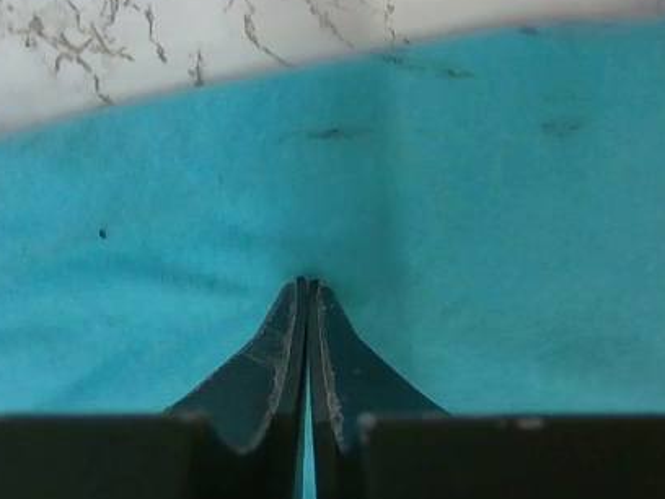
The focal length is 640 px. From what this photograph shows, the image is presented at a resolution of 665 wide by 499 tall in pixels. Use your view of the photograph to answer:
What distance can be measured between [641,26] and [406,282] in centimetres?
7.7

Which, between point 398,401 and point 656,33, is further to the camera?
point 656,33

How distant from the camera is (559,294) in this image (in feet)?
0.496

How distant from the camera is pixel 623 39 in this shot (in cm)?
13.8

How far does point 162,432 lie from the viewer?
3.4 centimetres

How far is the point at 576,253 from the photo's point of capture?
149 millimetres

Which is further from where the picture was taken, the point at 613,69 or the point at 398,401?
the point at 613,69

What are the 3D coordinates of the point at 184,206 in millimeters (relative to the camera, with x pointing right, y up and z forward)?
(-34, 10, 147)

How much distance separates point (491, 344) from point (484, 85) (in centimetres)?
6.1

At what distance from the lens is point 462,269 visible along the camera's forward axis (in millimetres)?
150

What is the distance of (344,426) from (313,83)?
0.090 meters

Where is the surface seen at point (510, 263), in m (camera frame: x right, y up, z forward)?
(0.041, -0.003, 0.150)

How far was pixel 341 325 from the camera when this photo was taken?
4.65 inches

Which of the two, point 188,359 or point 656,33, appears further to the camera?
point 188,359

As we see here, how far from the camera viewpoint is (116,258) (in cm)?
15.0

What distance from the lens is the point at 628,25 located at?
139mm

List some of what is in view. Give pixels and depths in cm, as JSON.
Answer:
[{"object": "teal cloth", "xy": [449, 243], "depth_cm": 14.9}]

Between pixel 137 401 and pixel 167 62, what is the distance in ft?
0.275
